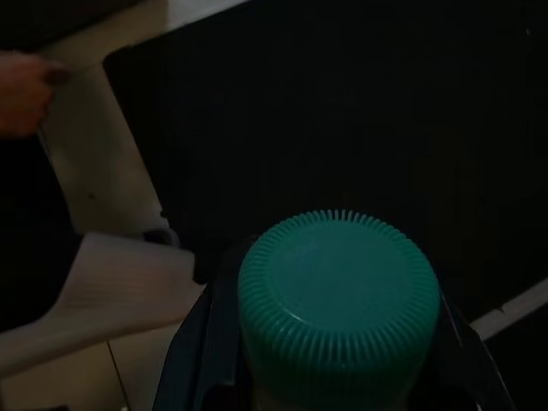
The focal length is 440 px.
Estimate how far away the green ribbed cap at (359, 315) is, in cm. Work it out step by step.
Actual span ≈ 2.9 cm
Edge pixels: (240, 315), (437, 315)
Apparent span = 437 − 240 = 197 px
Distance = focal length × actual span ÷ apparent span = 440 × 2.9 ÷ 197 = 6.5 cm
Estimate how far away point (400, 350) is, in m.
0.06
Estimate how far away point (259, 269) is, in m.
0.07
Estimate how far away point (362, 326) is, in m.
0.06
